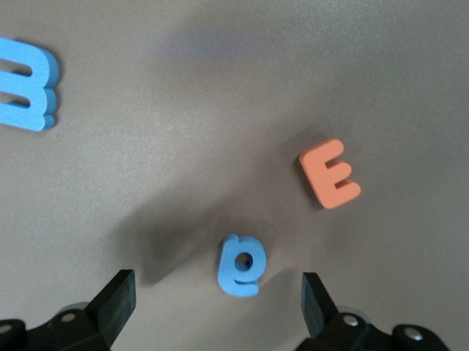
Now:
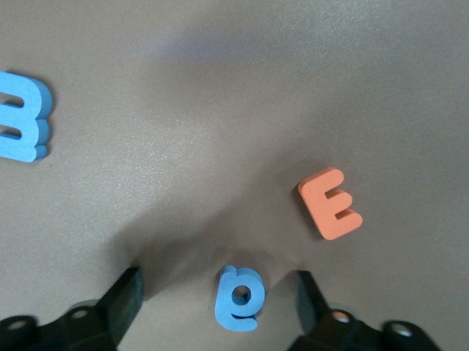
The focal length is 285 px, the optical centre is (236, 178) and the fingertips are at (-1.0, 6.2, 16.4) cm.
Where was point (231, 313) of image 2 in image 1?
[233, 279]
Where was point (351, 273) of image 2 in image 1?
[349, 241]
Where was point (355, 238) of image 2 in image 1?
[353, 208]
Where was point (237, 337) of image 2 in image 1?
[239, 303]
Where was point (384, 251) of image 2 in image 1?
[381, 221]
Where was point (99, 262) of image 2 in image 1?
[105, 240]
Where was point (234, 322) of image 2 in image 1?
[237, 287]
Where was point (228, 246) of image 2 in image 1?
[231, 215]
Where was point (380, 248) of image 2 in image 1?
[377, 218]
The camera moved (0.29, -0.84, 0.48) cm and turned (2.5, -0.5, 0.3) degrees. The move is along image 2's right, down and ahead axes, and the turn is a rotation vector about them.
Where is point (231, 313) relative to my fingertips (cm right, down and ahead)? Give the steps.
In image 1: (233, 279)
Lens distortion: small
Corrected for the turn = (233, 279) rotated by (-2.5, 0.5, -0.3) degrees = (236, 293)
Parallax in y = 293 - 313 = -20 px
Pixels from centre = 293 - 178 = 115 px
Depth = (focal length * move down - pixels from centre * move ahead) / parallax = (285 * (-0.84) - 115 * 0.48) / (-20) = (-239.4 - 55.2) / (-20) = -294.6 / (-20) = 14.7 cm
Right of the camera = (x - centre x) * depth / focal length = (231 - 236) * 14.7 / 285 = -0.3 cm
Down from the camera = (y - centre y) * depth / focal length = (313 - 178) * 14.7 / 285 = 7.0 cm
Offset = (right, down, depth) - fingertips = (-0.3, 7.0, 14.7) - (-1.0, 6.2, 16.4) = (0.7, 0.8, -1.7) cm
Would closing now pinch that exact spot? yes
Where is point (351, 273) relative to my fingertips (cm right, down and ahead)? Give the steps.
In image 1: (349, 241)
Lens distortion: small
Corrected for the turn = (349, 241) rotated by (-2.5, 0.5, -0.3) degrees = (353, 254)
Parallax in y = 254 - 273 = -19 px
Pixels from centre = 254 - 178 = 76 px
Depth = (focal length * move down - pixels from centre * move ahead) / parallax = (285 * (-0.84) - 76 * 0.48) / (-19) = (-239.4 - 36.48) / (-19) = -275.88 / (-19) = 14.5 cm
Right of the camera = (x - centre x) * depth / focal length = (351 - 236) * 14.5 / 285 = 5.9 cm
Down from the camera = (y - centre y) * depth / focal length = (273 - 178) * 14.5 / 285 = 4.8 cm
Offset = (right, down, depth) - fingertips = (5.9, 4.8, 14.5) - (-1.0, 6.2, 16.4) = (6.9, -1.4, -1.9) cm
Would closing now pinch that exact spot? no
